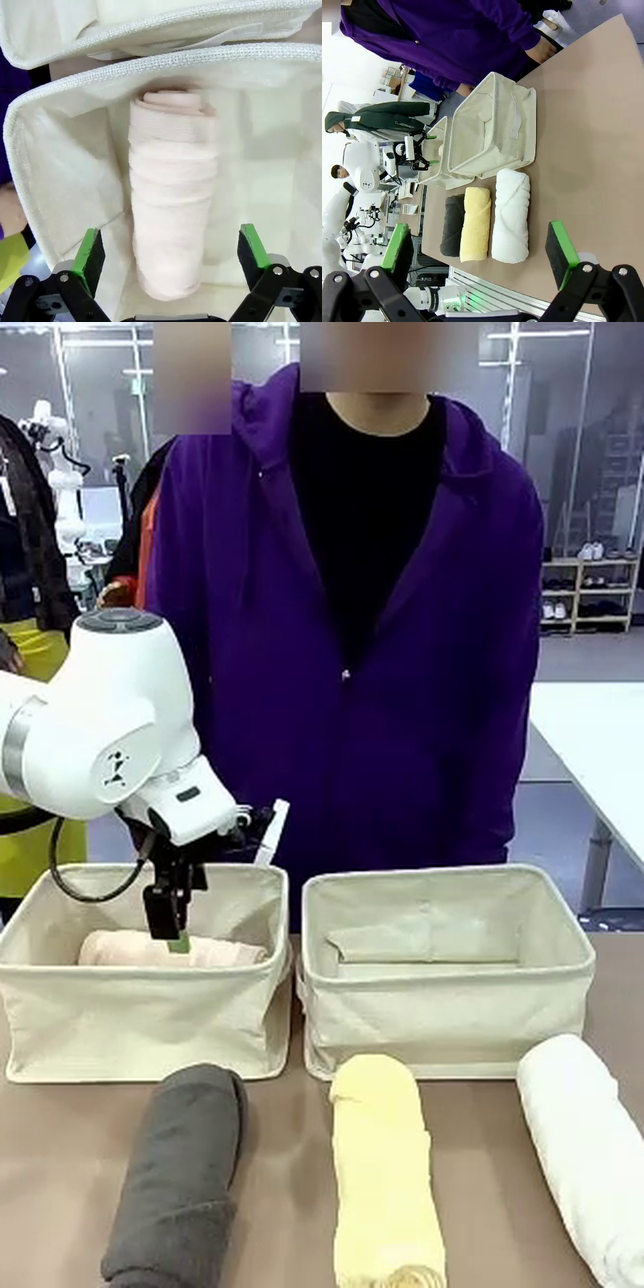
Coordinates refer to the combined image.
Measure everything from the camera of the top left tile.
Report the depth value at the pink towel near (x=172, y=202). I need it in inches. around 7.6 in
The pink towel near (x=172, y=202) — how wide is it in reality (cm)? around 7.1 cm
